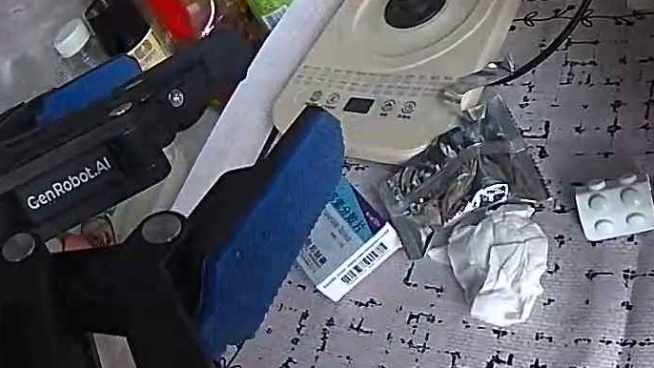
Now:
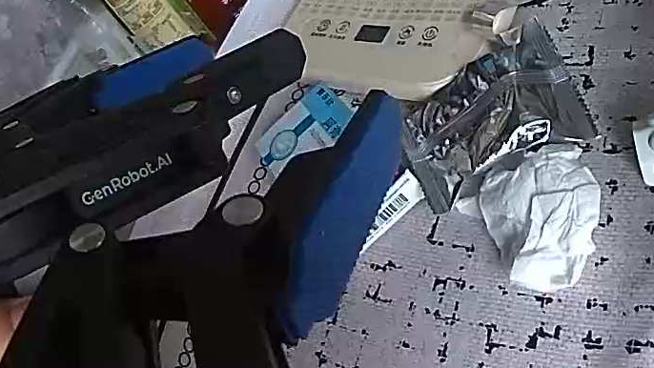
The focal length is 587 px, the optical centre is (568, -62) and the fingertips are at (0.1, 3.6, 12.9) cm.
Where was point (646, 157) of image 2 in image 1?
[587, 217]
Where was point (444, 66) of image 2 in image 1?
[420, 136]
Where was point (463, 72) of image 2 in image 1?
[436, 142]
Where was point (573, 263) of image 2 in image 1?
[524, 302]
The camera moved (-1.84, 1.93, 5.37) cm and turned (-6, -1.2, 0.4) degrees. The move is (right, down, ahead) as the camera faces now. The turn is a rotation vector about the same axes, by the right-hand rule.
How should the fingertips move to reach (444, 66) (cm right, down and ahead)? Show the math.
In image 1: (420, 136)
Lens distortion: too large to triangulate
Depth by eye ≈ 31.9 cm
Right of the camera ≈ -7.0 cm
Down from the camera ≈ 7.2 cm
Offset = (right, down, depth) - fingertips = (-7.0, 7.2, 31.9) - (0.1, 3.6, 12.9) = (-7.1, 3.6, 19.0) cm
Would closing now pinch that exact spot? no
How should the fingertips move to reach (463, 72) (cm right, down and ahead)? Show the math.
In image 1: (436, 142)
Lens distortion: too large to triangulate
Depth by eye ≈ 30.8 cm
Right of the camera ≈ -5.7 cm
Down from the camera ≈ 7.3 cm
Offset = (right, down, depth) - fingertips = (-5.7, 7.3, 30.8) - (0.1, 3.6, 12.9) = (-5.8, 3.7, 17.9) cm
Would closing now pinch that exact spot? no
